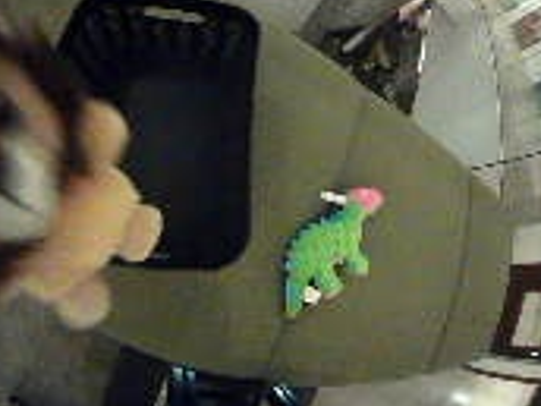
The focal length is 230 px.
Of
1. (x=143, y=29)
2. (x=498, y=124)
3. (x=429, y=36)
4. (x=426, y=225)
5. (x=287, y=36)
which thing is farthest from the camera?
(x=429, y=36)

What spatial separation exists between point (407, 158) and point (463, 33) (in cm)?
463.8

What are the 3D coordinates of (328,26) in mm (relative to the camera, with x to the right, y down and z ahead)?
(1271, -3909, 4226)

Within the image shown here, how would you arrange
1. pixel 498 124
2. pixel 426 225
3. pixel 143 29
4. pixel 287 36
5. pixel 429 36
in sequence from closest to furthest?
pixel 143 29, pixel 287 36, pixel 426 225, pixel 498 124, pixel 429 36

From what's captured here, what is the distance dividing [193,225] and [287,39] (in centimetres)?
47.3

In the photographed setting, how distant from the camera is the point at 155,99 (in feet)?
1.287

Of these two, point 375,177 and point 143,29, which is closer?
point 143,29

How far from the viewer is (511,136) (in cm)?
174.4

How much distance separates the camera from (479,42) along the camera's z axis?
2.284 meters

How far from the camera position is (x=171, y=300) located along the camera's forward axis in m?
0.406

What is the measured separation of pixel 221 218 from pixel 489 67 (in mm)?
4028

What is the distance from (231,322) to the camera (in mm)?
437

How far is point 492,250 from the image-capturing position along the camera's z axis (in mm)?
754

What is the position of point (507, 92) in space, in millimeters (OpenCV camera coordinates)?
(2975, -1125, 1820)

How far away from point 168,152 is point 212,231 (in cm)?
15.6

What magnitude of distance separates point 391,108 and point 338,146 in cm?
24.7

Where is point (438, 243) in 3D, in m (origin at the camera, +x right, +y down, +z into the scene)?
(0.490, 0.154, 0.622)

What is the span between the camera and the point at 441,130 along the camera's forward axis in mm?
2701

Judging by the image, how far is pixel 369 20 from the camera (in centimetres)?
417.4

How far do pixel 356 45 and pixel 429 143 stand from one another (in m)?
5.150

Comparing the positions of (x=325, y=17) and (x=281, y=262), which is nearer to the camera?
(x=281, y=262)

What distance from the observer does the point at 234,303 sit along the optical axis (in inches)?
17.26

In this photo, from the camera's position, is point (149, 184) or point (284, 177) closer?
point (149, 184)
